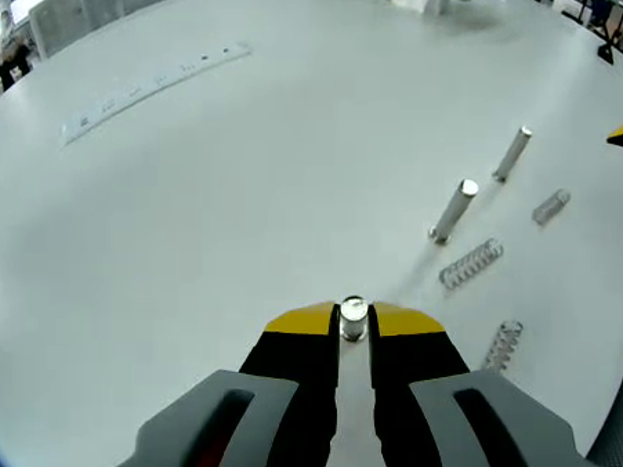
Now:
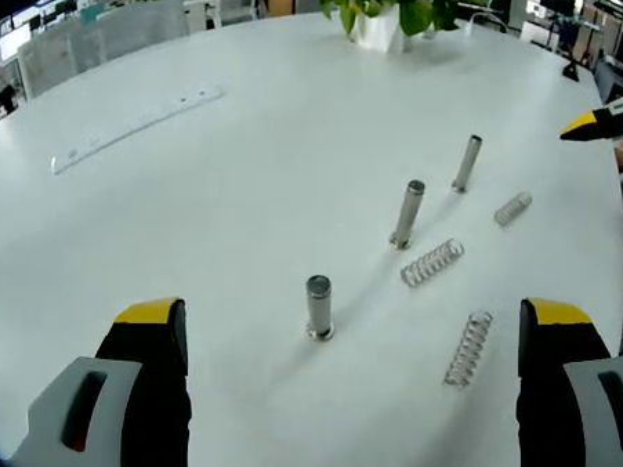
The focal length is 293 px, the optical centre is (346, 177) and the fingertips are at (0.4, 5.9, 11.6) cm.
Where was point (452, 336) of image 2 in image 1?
[482, 346]
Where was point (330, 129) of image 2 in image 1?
[365, 98]
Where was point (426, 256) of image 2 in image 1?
[465, 257]
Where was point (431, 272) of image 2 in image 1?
[469, 274]
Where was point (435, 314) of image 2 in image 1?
[470, 321]
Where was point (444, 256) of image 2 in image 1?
[483, 257]
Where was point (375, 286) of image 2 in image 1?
[411, 284]
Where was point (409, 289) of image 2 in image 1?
[446, 291]
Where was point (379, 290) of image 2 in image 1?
[415, 290]
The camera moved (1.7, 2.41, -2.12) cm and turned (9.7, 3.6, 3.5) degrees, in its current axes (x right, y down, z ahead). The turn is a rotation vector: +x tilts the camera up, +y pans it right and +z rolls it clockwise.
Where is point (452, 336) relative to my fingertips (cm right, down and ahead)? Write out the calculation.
Same point in image 1: (482, 346)
Lens distortion: too large to triangulate
Depth ≈ 15.8 cm
Right of the camera ≈ 6.8 cm
Down from the camera ≈ 10.2 cm
Offset = (right, down, depth) − fingertips = (6.8, 10.2, 15.8) − (0.4, 5.9, 11.6) = (6.4, 4.3, 4.2) cm
Between the fingers? no
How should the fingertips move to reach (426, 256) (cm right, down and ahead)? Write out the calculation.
Same point in image 1: (465, 257)
Lens distortion: large, but it mostly cancels out here
Corrected for the turn = (465, 257) rotated by (-9.7, -3.6, -3.5) degrees = (457, 303)
Shift in y = 303 − 256 = 47 px
Pixels from centre = 303 − 177 = 126 px
Depth = (focal length × move down − pixels from centre × move ahead) ÷ shift = (293 × 2.41 − 126 × (-2.12)) ÷ 47 = (706.13 − (-267.12)) ÷ 47 = 973.25 ÷ 47 = 20.7 cm
Right of the camera ≈ 6.0 cm
Down from the camera ≈ 5.9 cm
Offset = (right, down, depth) − fingertips = (6.0, 5.9, 20.7) − (0.4, 5.9, 11.6) = (5.6, 0.0, 9.1) cm
Between the fingers? no
